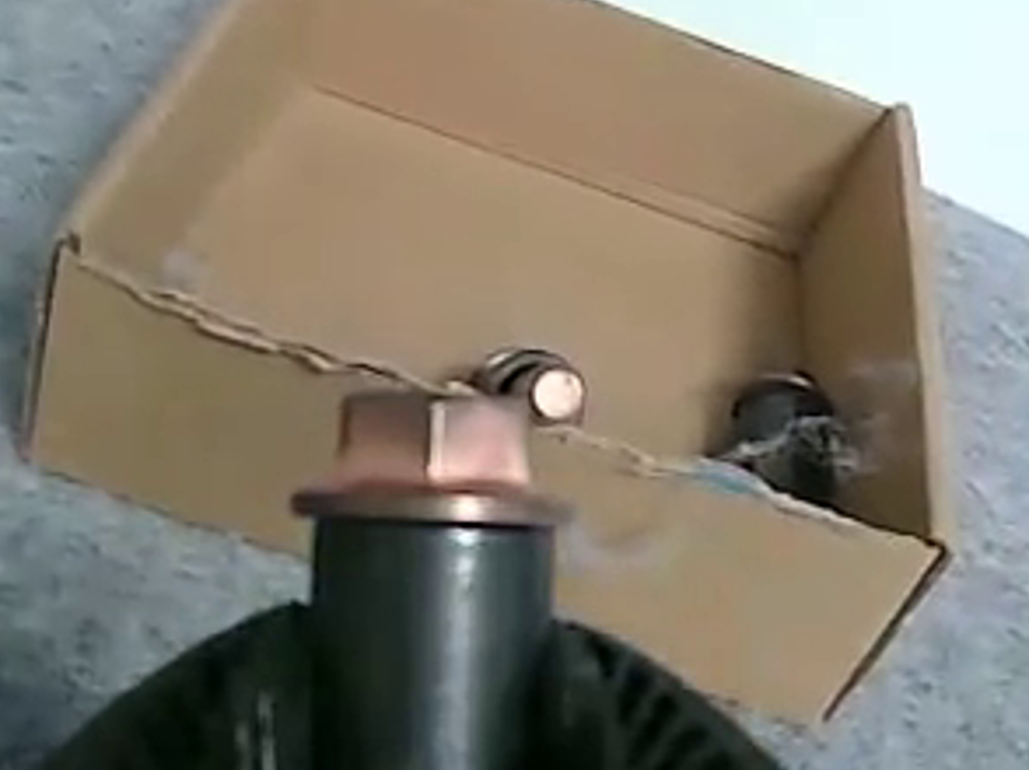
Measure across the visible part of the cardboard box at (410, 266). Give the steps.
Actual size ≈ 14.8 cm
Edge pixels: (110, 158), (940, 457)
Apparent size = √((940 - 110)² + (457 - 158)²) = 882 px
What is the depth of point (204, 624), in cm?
25.8
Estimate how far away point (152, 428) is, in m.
0.26
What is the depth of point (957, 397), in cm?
38.0
